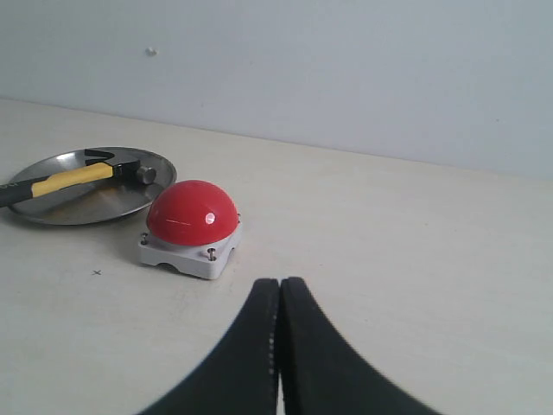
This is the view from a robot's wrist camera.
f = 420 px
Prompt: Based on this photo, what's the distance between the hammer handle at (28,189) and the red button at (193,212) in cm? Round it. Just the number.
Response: 22

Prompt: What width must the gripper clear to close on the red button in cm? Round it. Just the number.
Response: 9

